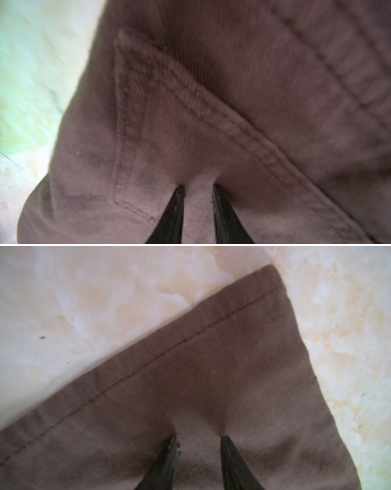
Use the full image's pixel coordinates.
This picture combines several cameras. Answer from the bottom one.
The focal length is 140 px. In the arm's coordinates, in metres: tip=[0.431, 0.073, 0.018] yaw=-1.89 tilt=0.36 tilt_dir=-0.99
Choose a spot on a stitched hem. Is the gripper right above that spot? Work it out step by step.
Stitched hem: at (193, 336)
Spot straight below the gripper: (196, 440)
Offset right in the image ≈ -0.002 m
Offset up in the image ≈ 0.069 m
Image right, in the arm's axes = (cos(yaw), sin(yaw)) = (cos(-1.89), sin(-1.89)) = (-0.314, -0.949)
Image up, in the arm's axes = (-sin(yaw), cos(yaw)) = (0.949, -0.314)
Move = offset right × image right + offset up × image up = -0.002 × (-0.314, -0.949) + 0.069 × (0.949, -0.314) = (0.066, -0.020) m
New position = tip + move = (0.431, 0.073) + (0.066, -0.020) = (0.497, 0.053) m
Length of the move = √(0.066² + (-0.020)²) = 0.069 m
Lined up (within 0.02 m)? 0.069 ≥ 0.02, so no
